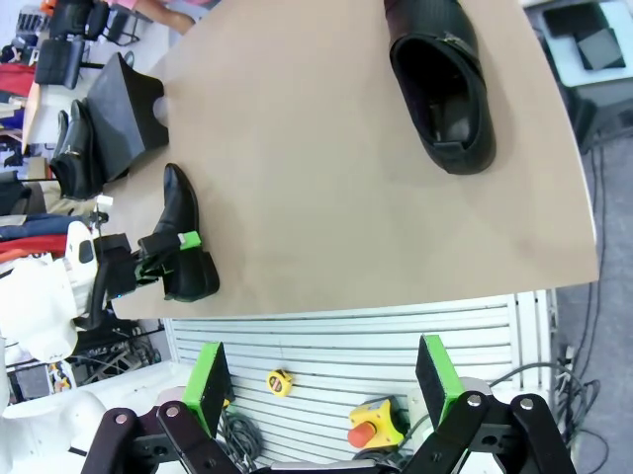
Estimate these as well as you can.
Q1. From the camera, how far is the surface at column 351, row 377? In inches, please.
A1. 25.9 in

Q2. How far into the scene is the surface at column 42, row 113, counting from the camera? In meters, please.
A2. 2.717 m

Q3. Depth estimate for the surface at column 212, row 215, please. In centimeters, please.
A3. 63.1 cm

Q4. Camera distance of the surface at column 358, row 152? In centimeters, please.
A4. 44.0 cm

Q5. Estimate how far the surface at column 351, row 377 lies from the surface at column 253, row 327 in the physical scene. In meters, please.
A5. 0.270 m

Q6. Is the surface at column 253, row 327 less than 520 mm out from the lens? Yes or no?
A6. no

